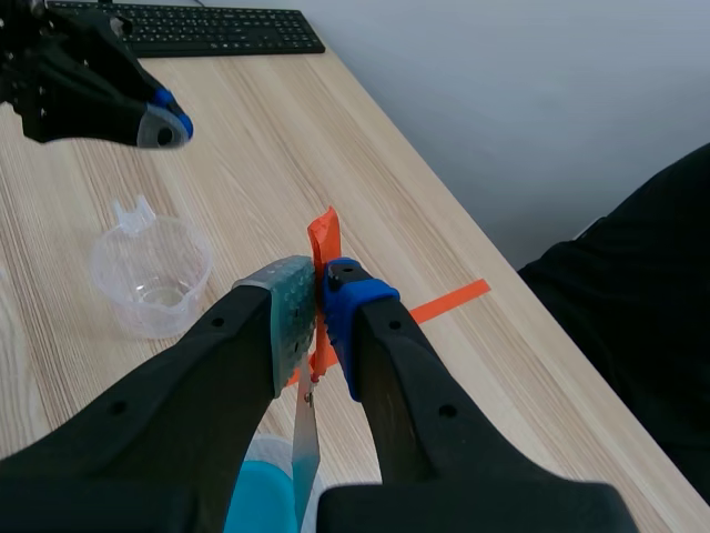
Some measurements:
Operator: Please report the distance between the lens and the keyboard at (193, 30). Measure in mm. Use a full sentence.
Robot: The camera sees the keyboard at (193, 30) at a depth of 684 mm.
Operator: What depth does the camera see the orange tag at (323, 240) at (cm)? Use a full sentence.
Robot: The orange tag at (323, 240) is at a depth of 12.5 cm.
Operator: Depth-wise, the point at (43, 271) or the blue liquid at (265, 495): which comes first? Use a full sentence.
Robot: For the point at (43, 271) versus the blue liquid at (265, 495), closer to the camera is the blue liquid at (265, 495).
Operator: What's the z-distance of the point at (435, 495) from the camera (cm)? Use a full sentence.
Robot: Looking through the camera, the point at (435, 495) is about 4.4 cm away.
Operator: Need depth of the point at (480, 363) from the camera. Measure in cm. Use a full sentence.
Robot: Along the camera's viewing axis, the point at (480, 363) is 51.3 cm out.
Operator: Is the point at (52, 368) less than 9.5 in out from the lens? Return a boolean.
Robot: false
